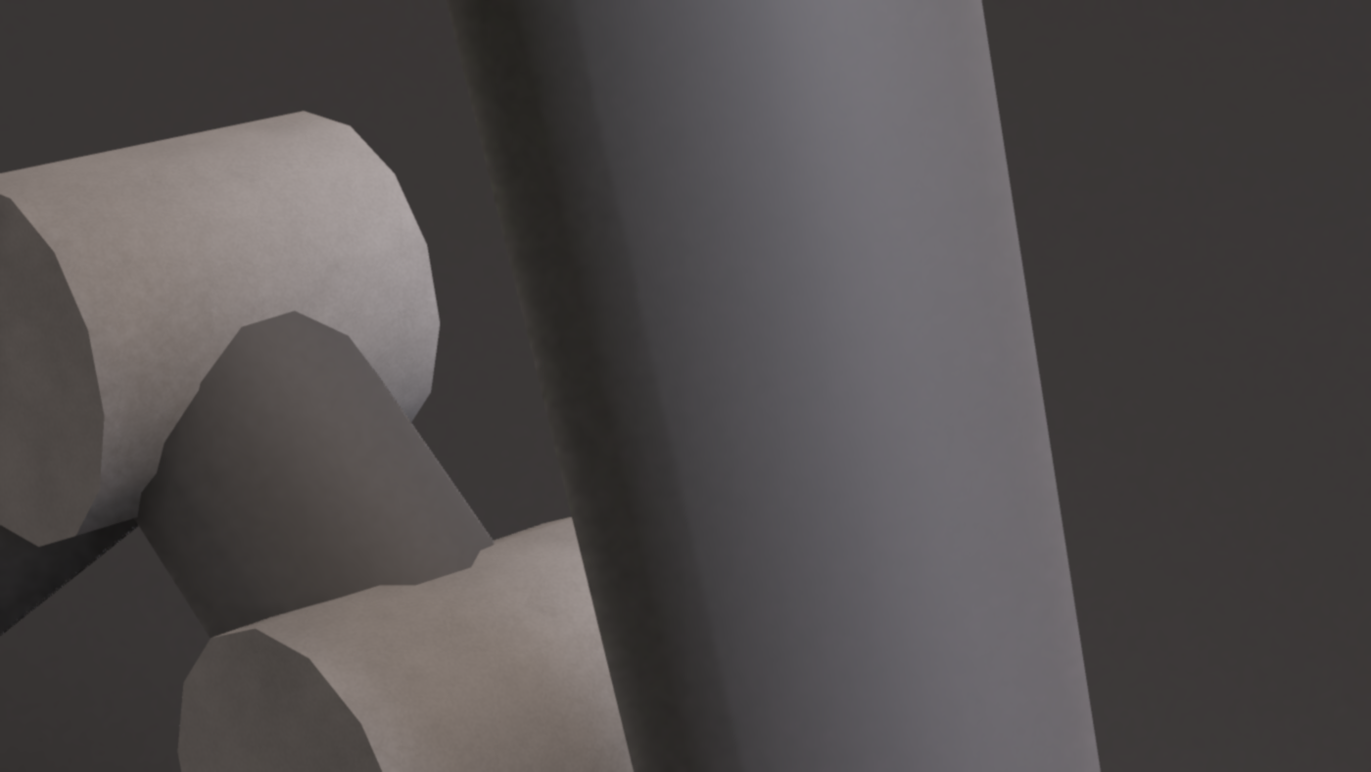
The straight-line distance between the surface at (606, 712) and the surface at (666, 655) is 15.4 centimetres.
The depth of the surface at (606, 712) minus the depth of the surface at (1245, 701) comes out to -44.8 centimetres.
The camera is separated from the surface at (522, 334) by 144.1 centimetres.
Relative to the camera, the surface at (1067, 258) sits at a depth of 156.5 centimetres.
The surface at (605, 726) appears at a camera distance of 59.3 centimetres.
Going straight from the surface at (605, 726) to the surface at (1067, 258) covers 100.9 centimetres.
